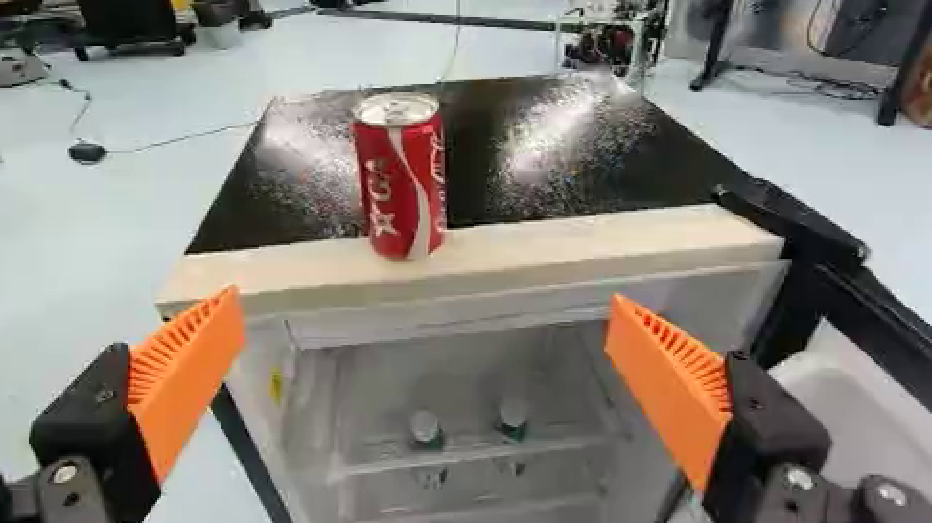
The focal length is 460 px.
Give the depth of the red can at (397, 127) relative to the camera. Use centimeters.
26.7 centimeters, roughly.
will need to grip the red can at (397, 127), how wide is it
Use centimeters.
Maybe 5.2 centimeters.
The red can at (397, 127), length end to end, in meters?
It comes to about 0.110 meters.
